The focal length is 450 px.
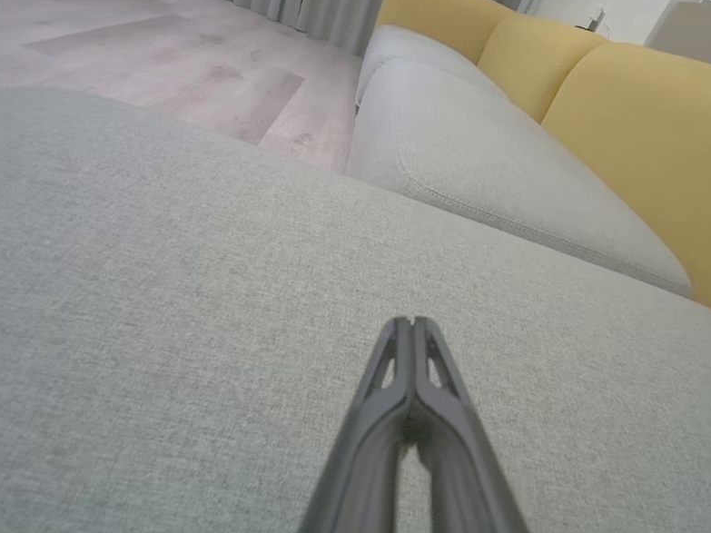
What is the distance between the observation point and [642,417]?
230 millimetres

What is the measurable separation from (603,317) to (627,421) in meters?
0.111

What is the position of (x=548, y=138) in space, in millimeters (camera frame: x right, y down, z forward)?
(496, -333, 1118)

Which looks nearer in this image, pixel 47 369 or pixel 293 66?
pixel 47 369

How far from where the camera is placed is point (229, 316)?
20.6 cm

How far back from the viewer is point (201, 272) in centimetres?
22.5

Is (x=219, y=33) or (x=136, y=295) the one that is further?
(x=219, y=33)

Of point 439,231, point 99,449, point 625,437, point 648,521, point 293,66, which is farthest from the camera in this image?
point 293,66

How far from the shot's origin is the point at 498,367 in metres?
0.230

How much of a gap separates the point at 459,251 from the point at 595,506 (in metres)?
0.201

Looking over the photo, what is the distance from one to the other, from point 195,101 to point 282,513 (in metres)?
1.547

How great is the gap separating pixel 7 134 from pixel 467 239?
0.319 meters

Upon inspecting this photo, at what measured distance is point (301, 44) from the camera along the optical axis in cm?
295.8

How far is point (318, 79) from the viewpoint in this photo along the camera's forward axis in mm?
2313

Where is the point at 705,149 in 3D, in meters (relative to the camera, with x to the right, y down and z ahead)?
(0.678, -0.232, 0.792)

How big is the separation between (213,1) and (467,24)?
1705mm

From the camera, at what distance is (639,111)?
3.385ft

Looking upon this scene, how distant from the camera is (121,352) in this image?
175 mm

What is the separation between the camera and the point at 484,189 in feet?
1.998

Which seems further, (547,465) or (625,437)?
(625,437)

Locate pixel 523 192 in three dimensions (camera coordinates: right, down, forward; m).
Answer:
(0.247, -0.109, 0.638)

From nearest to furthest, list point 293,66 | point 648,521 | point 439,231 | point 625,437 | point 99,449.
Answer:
point 99,449 → point 648,521 → point 625,437 → point 439,231 → point 293,66

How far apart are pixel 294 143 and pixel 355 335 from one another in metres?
1.359
